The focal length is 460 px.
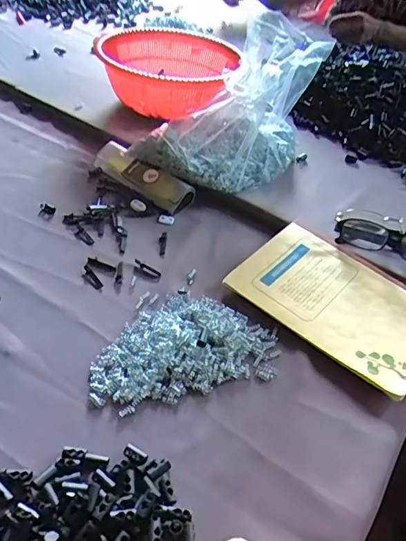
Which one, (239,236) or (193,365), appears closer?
(193,365)

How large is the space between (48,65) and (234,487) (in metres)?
0.851

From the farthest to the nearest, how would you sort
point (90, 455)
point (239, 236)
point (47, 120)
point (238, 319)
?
1. point (47, 120)
2. point (239, 236)
3. point (238, 319)
4. point (90, 455)

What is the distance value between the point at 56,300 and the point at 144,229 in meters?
0.149

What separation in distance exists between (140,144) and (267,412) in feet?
1.330

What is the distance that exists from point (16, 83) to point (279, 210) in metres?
0.555

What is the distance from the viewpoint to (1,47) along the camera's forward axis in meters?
0.933

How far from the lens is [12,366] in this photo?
0.412 metres

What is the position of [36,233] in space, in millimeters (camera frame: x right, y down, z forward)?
(-198, -44, 553)

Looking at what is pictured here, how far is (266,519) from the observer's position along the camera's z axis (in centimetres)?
33.3

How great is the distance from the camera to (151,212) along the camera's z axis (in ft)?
1.963

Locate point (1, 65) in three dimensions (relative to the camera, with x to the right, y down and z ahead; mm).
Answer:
(-380, -387, 881)

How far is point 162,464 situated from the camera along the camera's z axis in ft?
1.153

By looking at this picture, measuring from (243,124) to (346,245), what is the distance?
0.245 m

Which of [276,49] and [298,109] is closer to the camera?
[276,49]

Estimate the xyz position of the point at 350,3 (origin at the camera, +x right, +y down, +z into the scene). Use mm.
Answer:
(458, -828, 1438)

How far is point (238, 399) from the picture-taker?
16.09 inches

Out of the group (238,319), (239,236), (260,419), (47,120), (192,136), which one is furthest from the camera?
(47,120)

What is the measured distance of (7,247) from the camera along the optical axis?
0.525 m

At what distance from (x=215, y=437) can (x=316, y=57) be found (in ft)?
1.644

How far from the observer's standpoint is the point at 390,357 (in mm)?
445

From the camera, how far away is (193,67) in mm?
915

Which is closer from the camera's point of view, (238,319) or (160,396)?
(160,396)
